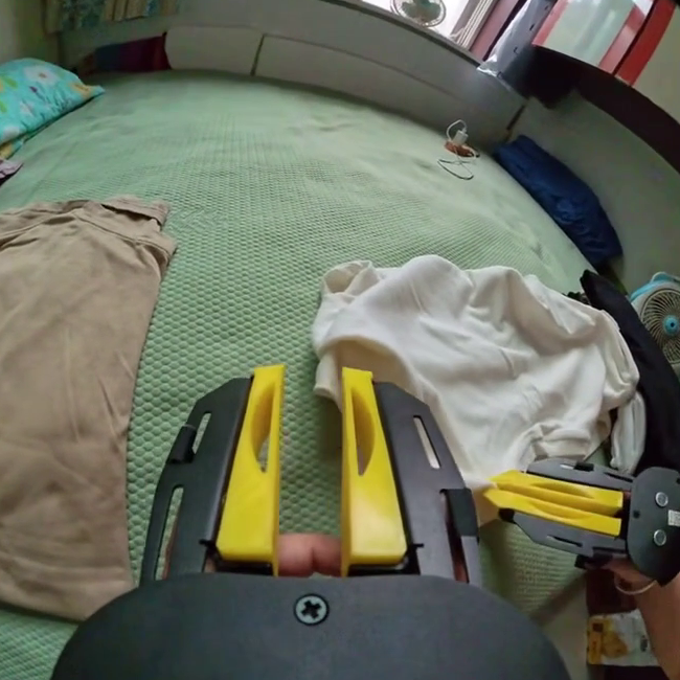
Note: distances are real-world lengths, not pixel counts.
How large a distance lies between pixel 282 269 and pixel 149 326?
0.169 m

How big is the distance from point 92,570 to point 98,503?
0.057 meters

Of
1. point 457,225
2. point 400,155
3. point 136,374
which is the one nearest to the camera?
point 136,374

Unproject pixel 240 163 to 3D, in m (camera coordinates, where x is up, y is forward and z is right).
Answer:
(0.329, 0.474, -0.174)

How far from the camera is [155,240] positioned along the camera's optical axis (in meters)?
0.286

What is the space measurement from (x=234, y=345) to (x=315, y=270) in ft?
0.494

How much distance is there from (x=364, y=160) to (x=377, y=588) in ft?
2.671

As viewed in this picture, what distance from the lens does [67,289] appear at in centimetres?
20.6

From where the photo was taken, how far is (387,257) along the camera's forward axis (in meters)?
0.437

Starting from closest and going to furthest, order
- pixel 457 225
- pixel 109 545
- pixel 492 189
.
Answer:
1. pixel 109 545
2. pixel 457 225
3. pixel 492 189

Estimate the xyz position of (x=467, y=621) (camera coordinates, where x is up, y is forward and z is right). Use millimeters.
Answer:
(-54, 37, 27)

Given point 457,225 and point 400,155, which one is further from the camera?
point 400,155

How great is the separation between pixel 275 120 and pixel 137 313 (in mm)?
749

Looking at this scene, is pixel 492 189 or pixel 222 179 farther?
pixel 492 189

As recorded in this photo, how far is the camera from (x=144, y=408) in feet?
0.698

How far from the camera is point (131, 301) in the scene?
241 millimetres

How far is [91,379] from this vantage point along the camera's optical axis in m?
0.187

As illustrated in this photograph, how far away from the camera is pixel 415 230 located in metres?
0.524

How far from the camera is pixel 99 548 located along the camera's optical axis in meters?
0.137

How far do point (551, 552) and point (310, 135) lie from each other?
98.9 cm

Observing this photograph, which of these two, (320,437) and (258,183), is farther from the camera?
(258,183)

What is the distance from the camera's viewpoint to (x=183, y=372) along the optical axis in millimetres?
241

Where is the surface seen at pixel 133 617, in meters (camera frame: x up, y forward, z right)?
(-0.052, 0.031, -0.040)
